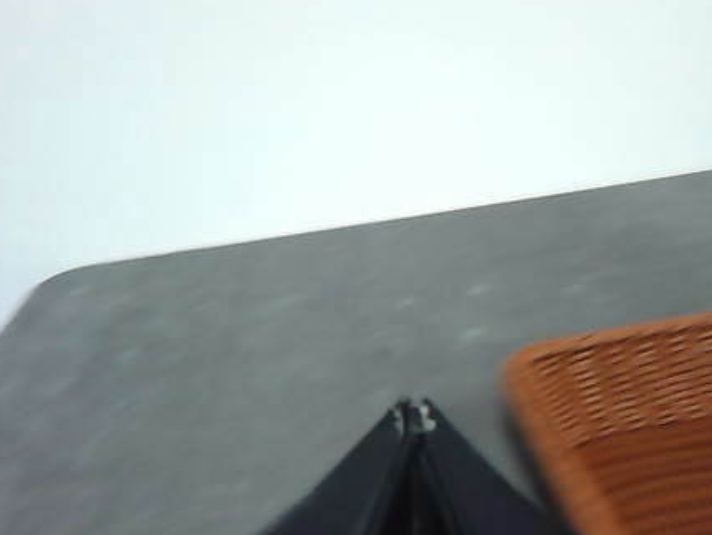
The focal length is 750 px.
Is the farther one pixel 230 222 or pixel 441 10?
pixel 230 222

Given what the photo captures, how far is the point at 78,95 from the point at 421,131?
331mm

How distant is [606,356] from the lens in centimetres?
44.0

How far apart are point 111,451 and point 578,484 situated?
325mm

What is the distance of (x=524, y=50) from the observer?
74.3 centimetres

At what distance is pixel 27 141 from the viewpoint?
2.462 feet

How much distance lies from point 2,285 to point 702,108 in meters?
0.76

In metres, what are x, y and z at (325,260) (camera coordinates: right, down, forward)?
(-0.030, -0.007, 0.754)

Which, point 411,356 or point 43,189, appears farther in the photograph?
point 43,189

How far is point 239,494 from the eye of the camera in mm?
461

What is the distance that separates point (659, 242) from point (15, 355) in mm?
579

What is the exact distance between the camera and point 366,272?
28.18 inches

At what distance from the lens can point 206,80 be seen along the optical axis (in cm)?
73.7

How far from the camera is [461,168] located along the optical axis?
0.80m

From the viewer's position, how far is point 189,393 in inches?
22.48

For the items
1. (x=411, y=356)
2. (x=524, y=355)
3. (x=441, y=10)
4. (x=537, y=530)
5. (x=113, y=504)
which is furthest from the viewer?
(x=441, y=10)

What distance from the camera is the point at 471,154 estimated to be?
31.09 inches

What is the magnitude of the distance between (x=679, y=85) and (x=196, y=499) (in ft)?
2.06

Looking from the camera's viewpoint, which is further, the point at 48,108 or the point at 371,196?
the point at 371,196

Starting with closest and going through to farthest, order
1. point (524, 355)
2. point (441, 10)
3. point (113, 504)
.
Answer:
point (524, 355), point (113, 504), point (441, 10)

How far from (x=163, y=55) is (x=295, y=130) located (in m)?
0.14

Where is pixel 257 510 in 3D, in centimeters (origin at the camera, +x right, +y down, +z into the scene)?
(-5.7, 14.2, 44.4)

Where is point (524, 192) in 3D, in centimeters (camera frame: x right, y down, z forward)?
(18.4, -8.2, 81.4)
